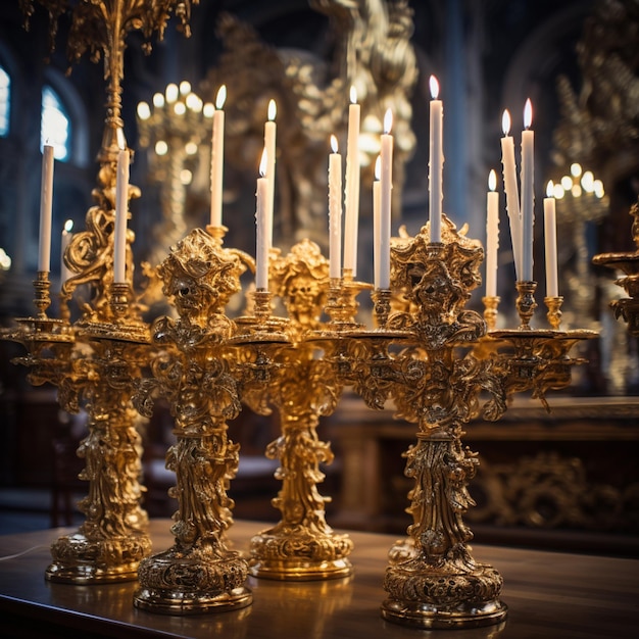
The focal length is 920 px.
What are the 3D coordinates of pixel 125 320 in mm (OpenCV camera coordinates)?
(-462, 1, 2191)

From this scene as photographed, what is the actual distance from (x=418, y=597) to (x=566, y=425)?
2678mm

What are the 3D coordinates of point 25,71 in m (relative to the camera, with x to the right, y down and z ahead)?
(-2.93, -2.47, 9.19)

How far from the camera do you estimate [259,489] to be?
23.0 feet

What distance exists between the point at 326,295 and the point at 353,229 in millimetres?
349

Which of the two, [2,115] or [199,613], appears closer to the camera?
[199,613]

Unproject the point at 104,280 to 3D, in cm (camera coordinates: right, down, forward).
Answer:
(-54, -10, 230)

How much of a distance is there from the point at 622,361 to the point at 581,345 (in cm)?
24

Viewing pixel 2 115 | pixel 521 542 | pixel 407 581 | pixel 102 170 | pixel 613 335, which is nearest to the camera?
pixel 407 581

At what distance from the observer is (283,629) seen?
5.17 ft

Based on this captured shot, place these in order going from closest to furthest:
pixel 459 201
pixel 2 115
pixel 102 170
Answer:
pixel 102 170
pixel 459 201
pixel 2 115

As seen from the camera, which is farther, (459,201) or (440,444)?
(459,201)

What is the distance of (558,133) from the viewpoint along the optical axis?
643cm

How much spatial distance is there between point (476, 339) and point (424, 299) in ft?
0.40

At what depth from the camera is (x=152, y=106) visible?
7992 mm

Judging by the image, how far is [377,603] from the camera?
5.86ft

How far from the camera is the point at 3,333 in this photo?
6.77ft

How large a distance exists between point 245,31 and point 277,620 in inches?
276

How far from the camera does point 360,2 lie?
22.0ft

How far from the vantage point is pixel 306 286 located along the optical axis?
2207mm

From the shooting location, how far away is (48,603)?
175 cm

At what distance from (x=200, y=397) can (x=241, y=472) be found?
397cm
